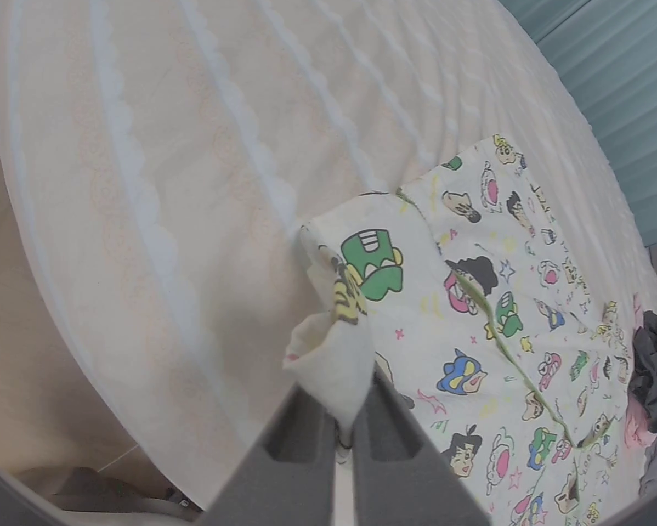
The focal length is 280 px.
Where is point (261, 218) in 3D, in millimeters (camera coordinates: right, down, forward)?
(-40, -26, 167)

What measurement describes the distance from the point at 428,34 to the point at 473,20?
0.306 meters

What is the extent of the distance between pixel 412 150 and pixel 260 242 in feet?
0.542

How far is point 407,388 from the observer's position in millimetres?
182

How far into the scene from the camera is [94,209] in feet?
0.427

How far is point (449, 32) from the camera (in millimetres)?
363

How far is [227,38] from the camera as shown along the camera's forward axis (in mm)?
178

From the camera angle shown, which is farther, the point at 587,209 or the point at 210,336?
the point at 587,209

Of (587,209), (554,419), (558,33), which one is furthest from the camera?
(558,33)

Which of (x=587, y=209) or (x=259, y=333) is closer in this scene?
(x=259, y=333)

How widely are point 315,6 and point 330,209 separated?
0.246 meters

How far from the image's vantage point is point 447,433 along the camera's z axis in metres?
0.192

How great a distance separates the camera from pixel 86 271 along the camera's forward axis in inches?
5.07

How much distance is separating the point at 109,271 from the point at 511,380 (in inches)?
12.50

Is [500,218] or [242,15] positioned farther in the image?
[500,218]

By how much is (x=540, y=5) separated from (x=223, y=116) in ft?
5.270

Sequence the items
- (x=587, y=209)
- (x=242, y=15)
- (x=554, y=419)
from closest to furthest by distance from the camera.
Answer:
1. (x=242, y=15)
2. (x=554, y=419)
3. (x=587, y=209)

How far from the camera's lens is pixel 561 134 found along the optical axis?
49.9 centimetres

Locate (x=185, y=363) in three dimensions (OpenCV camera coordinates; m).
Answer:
(-0.074, 0.055, 0.140)

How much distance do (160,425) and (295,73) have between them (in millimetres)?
260

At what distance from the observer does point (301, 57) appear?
8.14 inches

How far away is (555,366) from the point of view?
0.897ft

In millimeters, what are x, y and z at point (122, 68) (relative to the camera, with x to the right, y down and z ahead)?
(-143, -123, 138)
